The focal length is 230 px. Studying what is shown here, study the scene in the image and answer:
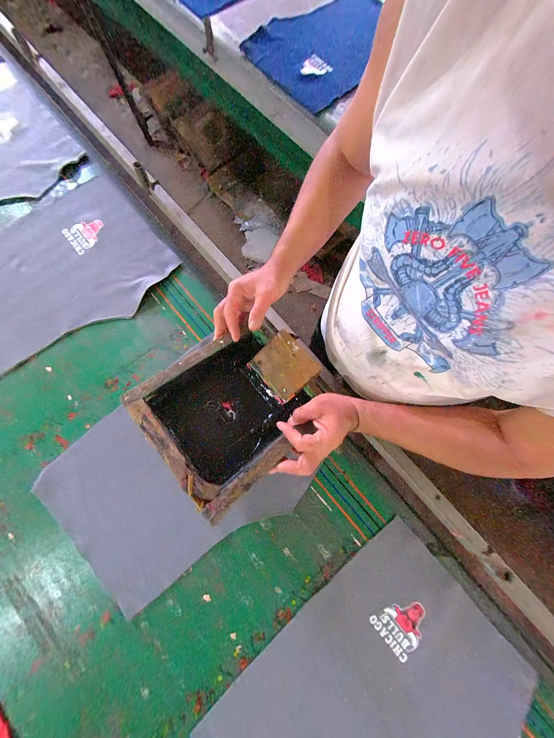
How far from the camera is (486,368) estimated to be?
0.24 m

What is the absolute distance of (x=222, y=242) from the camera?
1.64 meters

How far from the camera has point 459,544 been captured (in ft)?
1.43

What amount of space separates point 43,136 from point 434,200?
945 millimetres

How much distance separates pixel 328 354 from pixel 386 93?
347 mm

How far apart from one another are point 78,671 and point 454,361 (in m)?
0.74

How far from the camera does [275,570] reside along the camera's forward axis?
42.0 cm

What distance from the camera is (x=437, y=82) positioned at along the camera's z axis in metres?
0.18

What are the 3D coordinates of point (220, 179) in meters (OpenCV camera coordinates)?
(-0.380, -1.276, 1.574)

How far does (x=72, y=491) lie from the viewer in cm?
43.9

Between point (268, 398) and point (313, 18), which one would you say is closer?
point (268, 398)

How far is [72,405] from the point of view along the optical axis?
470 millimetres

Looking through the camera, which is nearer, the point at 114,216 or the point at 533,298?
the point at 533,298

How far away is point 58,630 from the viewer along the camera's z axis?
40.0 centimetres

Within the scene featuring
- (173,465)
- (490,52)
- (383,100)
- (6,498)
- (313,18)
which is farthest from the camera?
(313,18)

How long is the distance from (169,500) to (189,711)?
303 millimetres

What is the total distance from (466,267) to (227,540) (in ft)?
1.72

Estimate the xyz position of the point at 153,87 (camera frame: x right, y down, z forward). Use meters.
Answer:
(-0.616, -1.403, 1.162)

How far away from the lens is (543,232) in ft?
0.53

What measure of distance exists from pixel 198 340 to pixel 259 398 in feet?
0.63

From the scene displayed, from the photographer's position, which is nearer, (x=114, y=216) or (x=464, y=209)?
(x=464, y=209)

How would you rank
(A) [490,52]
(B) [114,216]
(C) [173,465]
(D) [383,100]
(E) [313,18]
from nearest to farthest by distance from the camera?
1. (A) [490,52]
2. (D) [383,100]
3. (C) [173,465]
4. (B) [114,216]
5. (E) [313,18]

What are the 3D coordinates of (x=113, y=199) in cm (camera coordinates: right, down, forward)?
(-39.0, -40.4, 55.6)
